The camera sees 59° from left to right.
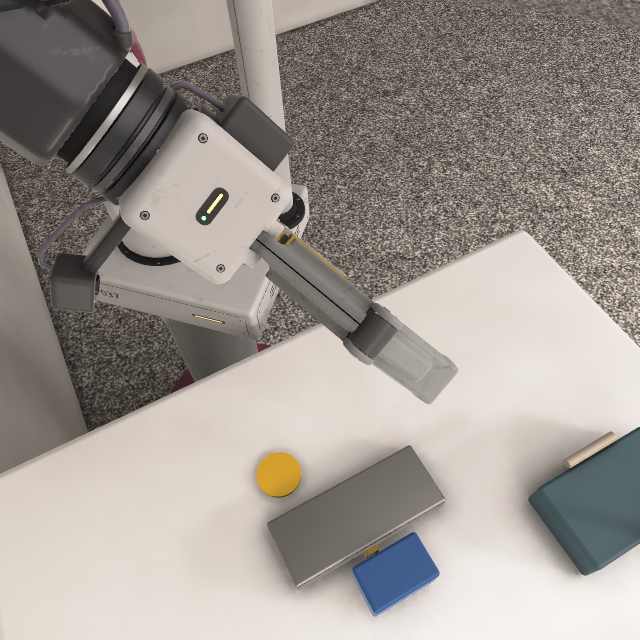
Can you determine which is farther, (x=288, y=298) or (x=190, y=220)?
(x=288, y=298)

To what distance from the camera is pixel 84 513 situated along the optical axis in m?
0.70

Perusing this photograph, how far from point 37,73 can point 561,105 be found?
259.4 cm

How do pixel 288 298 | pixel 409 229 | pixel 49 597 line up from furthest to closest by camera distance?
1. pixel 409 229
2. pixel 288 298
3. pixel 49 597

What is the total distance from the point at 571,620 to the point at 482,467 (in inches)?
7.25

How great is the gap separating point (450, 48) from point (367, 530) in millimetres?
2569

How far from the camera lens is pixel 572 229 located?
2.05m

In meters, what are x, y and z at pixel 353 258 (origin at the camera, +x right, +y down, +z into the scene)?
(0.119, -0.218, 2.012)

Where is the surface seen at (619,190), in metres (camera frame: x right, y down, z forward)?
(1.127, -0.488, 2.140)

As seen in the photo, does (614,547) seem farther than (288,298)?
No

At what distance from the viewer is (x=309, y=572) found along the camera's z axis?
0.63 meters

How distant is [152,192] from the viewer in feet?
0.81

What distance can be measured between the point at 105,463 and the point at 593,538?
58.7 centimetres

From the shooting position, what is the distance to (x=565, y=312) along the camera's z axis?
2.721 feet

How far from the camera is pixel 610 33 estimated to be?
2674 millimetres

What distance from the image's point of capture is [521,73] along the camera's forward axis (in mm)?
2537

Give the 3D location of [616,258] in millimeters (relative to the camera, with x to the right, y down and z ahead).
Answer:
(1028, -213, 1971)

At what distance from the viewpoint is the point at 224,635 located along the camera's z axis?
623 millimetres

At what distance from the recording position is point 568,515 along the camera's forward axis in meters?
0.63

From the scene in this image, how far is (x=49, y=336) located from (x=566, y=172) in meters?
1.95

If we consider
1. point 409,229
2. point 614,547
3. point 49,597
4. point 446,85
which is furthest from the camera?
point 446,85

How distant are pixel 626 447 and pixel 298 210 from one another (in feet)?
1.92

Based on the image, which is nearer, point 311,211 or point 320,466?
point 320,466
